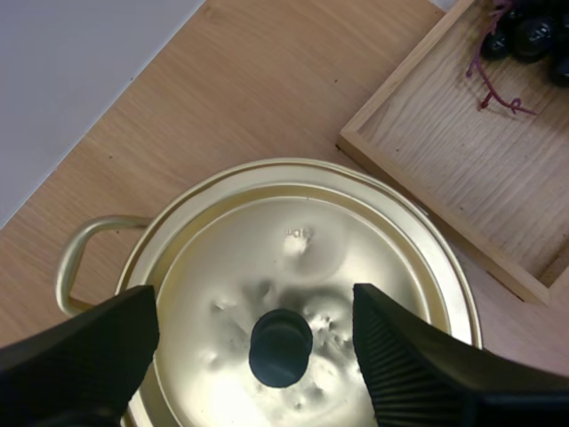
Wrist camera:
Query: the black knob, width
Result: 0.024 metres.
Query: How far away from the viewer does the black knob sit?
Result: 0.132 metres.
